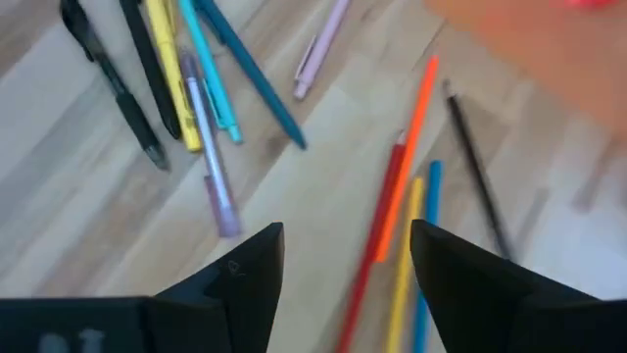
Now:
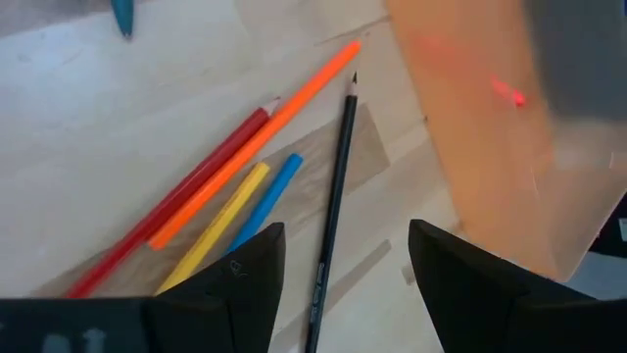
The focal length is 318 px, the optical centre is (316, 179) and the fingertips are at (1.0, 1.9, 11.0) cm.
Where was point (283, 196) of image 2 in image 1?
[442, 192]
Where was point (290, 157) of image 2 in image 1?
[431, 163]
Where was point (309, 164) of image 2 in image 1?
[447, 160]
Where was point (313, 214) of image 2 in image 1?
[469, 193]
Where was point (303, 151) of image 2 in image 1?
[438, 154]
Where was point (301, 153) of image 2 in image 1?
[437, 157]
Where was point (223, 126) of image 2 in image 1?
[379, 168]
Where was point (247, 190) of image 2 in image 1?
[415, 200]
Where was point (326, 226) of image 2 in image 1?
[486, 197]
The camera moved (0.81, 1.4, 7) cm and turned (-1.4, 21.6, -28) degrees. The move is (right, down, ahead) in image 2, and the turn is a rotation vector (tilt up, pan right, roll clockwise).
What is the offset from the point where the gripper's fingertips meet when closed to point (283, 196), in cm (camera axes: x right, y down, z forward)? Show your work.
Match in image 1: (442, 192)
Lens distortion: small
Without the rotation = (442, 192) rotated by (1.4, -21.6, 28) degrees = (303, 210)
Shift in x = 303 - 283 = 20 px
Pixels from centre = 303 - 316 = -13 px
Depth = (focal length * move right - pixels from centre * move ahead) / shift = (318 * 0.81 - (-13) * 7) / 20 = (257.58 - (-91)) / 20 = 348.58 / 20 = 17.4 cm
Right of the camera = (x - centre x) * depth / focal length = (283 - 316) * 17.4 / 318 = -1.8 cm
Down from the camera = (y - centre y) * depth / focal length = (196 - 179) * 17.4 / 318 = 0.9 cm
Offset = (right, down, depth) - fingertips = (-1.8, 0.9, 17.4) - (1.0, 1.9, 11.0) = (-2.8, -1.0, 6.4) cm
Is that point where the fingertips would close? no
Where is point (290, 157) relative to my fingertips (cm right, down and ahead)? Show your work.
Match in image 1: (431, 163)
Lens distortion: small
Without the rotation = (431, 163) rotated by (1.4, -21.6, 28) degrees = (307, 181)
Shift in y = 181 - 157 = 24 px
Pixels from centre = 181 - 179 = 2 px
Depth = (focal length * move down - pixels from centre * move ahead) / shift = (318 * 1.4 - 2 * 7) / 24 = (445.2 - 14) / 24 = 431.2 / 24 = 18.0 cm
Right of the camera = (x - centre x) * depth / focal length = (290 - 316) * 18.0 / 318 = -1.5 cm
Down from the camera = (y - centre y) * depth / focal length = (157 - 179) * 18.0 / 318 = -1.2 cm
Offset = (right, down, depth) - fingertips = (-1.5, -1.2, 18.0) - (1.0, 1.9, 11.0) = (-2.5, -3.1, 7.0) cm
Is that point where the fingertips would close? no
